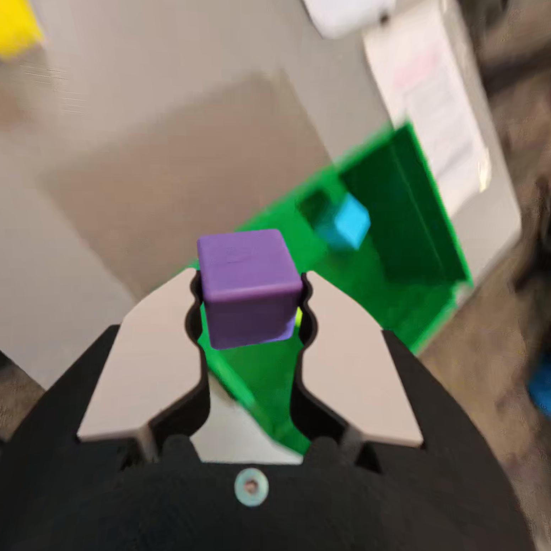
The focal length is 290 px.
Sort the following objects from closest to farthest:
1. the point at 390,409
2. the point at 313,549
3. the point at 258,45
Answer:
the point at 313,549, the point at 390,409, the point at 258,45

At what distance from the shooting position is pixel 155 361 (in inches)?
2.99

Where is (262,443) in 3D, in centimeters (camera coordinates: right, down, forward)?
(-1.8, 20.8, 34.0)

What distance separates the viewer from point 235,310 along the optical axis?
118 millimetres

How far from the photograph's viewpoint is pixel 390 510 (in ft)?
0.156

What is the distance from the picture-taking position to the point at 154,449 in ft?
0.202

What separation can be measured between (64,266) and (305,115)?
315 millimetres

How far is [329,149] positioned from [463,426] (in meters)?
0.370

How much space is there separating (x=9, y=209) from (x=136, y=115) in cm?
13.9

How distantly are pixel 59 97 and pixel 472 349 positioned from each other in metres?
2.189

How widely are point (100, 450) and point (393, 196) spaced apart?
368 mm

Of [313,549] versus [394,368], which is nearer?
[313,549]

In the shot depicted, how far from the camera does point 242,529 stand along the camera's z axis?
0.043 m

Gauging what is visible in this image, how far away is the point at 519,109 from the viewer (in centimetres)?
197.4

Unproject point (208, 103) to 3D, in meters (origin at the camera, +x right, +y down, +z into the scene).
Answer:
(-0.073, -0.178, 0.304)

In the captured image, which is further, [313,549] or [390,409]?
[390,409]

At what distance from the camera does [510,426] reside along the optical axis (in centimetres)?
209.8

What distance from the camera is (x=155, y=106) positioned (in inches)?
10.92

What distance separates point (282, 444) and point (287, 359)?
0.324 ft

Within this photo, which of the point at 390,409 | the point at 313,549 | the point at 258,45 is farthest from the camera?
the point at 258,45

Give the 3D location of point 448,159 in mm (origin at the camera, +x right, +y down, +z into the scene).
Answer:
(275, -184, 497)

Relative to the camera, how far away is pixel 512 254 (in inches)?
78.77
